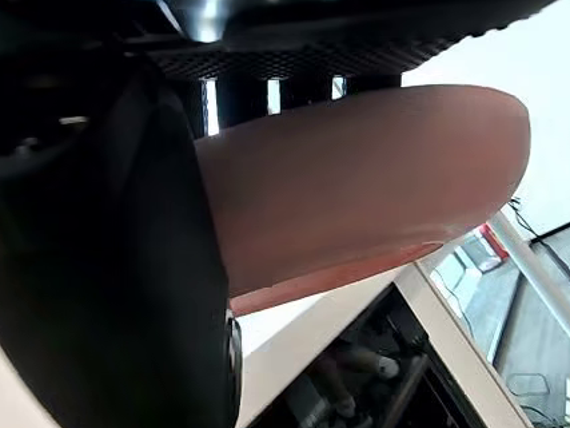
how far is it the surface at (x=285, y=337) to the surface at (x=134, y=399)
Roughly 31.3cm.

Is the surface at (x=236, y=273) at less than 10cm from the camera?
yes

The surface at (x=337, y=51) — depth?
6.3cm.

